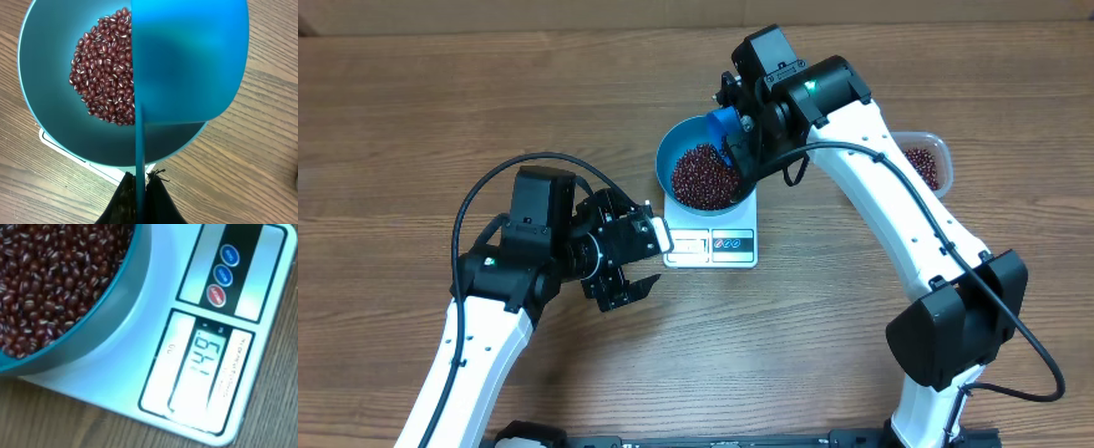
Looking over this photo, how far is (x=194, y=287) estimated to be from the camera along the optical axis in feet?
0.904

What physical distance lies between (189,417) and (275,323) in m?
0.084

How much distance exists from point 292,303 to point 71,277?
0.141 m

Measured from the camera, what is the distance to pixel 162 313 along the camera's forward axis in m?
0.276

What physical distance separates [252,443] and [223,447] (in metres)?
0.018

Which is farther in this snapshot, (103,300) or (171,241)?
(171,241)

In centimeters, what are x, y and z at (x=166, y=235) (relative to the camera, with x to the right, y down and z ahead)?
(1.3, -6.7, 29.0)

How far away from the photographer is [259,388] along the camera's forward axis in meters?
0.263

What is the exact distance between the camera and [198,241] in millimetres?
283

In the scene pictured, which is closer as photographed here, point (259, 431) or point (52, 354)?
point (52, 354)

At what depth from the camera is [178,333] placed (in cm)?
27.0

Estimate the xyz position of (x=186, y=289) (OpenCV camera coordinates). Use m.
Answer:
(0.025, -0.029, 0.276)

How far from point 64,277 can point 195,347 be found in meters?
0.089

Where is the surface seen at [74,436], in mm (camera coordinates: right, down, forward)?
(-50, 69, 293)

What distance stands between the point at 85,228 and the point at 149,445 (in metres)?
0.142

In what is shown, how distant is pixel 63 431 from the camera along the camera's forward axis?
0.973 ft

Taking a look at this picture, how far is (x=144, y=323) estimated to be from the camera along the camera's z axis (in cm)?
27.8

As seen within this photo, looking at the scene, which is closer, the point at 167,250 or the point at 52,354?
the point at 52,354

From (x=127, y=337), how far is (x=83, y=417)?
0.065 metres

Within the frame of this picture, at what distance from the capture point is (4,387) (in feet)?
1.056

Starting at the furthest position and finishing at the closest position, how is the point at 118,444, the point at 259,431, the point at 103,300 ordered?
1. the point at 118,444
2. the point at 259,431
3. the point at 103,300

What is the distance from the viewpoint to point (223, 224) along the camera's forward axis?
0.927 ft

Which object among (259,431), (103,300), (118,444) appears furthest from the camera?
(118,444)
